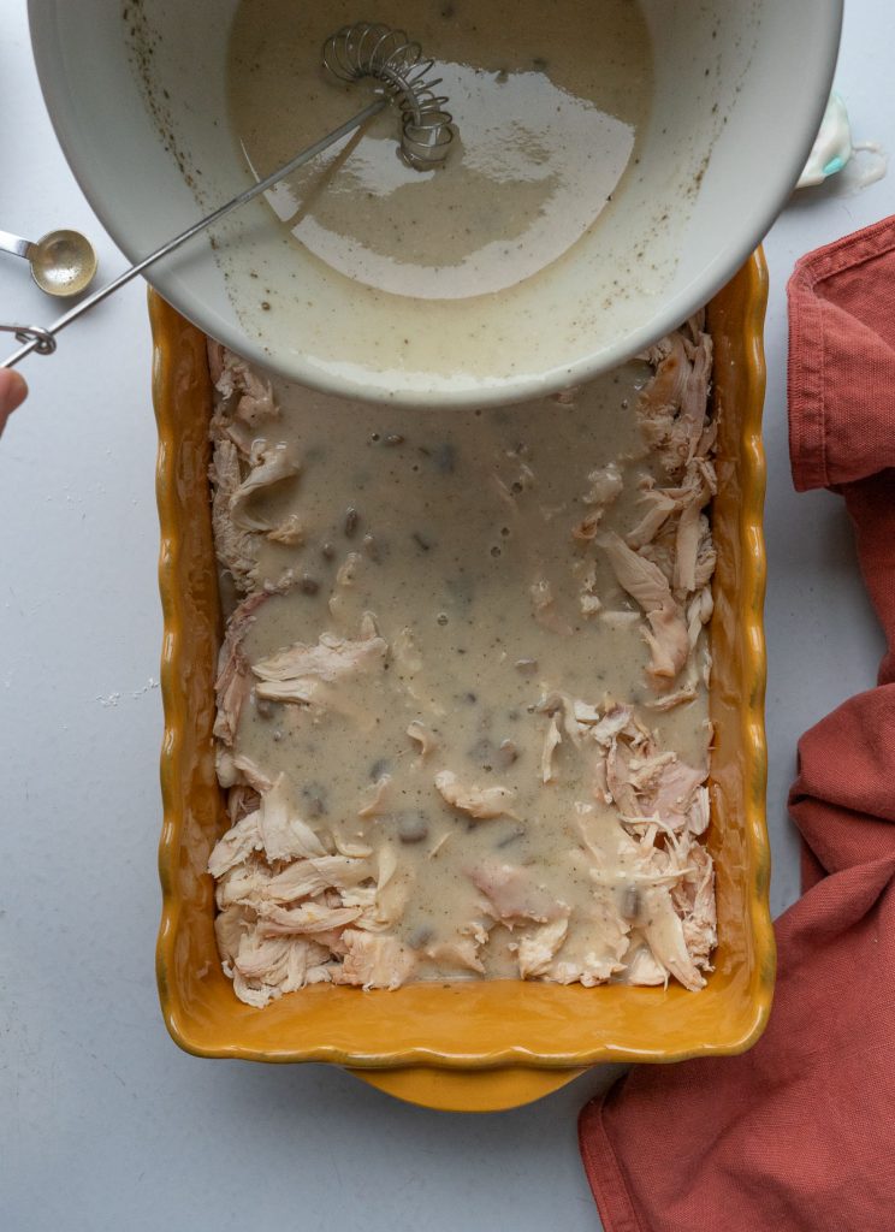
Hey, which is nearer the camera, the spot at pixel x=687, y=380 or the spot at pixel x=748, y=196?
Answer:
the spot at pixel x=748, y=196
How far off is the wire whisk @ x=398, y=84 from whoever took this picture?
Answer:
63.2 cm
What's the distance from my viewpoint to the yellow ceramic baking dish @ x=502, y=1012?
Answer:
67.6 cm
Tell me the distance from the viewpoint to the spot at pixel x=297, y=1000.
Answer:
68.4 cm
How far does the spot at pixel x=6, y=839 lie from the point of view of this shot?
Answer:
74.0 cm
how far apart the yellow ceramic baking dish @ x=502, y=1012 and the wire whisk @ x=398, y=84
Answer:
34.1 cm
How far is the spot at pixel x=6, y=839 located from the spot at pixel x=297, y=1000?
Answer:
14.7 cm
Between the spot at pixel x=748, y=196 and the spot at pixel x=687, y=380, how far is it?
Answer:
10.8 cm
